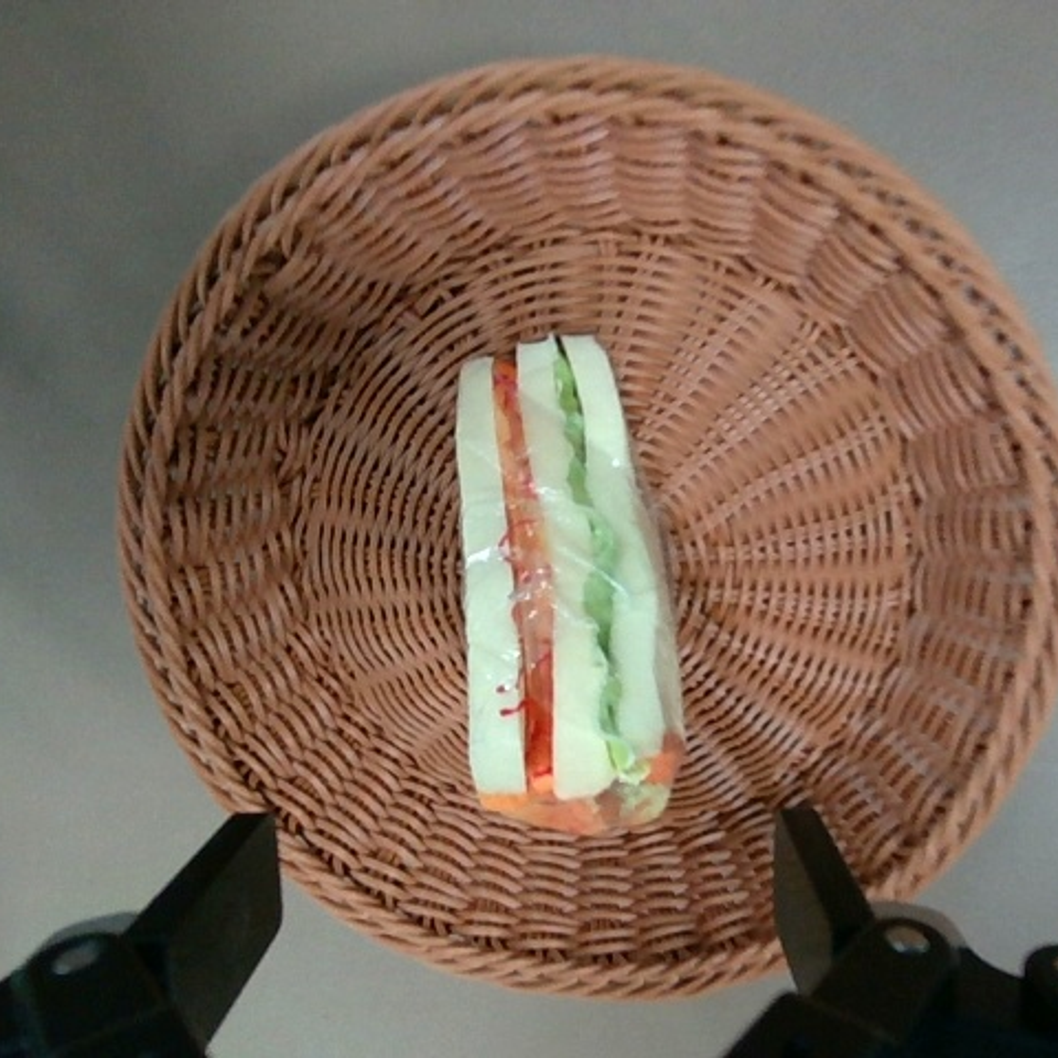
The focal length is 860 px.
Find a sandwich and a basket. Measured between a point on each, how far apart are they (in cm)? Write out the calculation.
Sandwich: at (565, 583), depth ≈ 20.8 cm
Basket: at (893, 441), depth ≈ 28.1 cm
Difference across the image ≈ 11.1 cm
Depth difference = 28.1 − 20.8 = 7.3 cm
Total distance = √(difference across the image² + depth difference²) = √(11.1² + 7.3²) = 13.3 cm
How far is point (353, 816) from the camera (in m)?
0.306
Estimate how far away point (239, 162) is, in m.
0.289
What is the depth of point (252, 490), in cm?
29.0
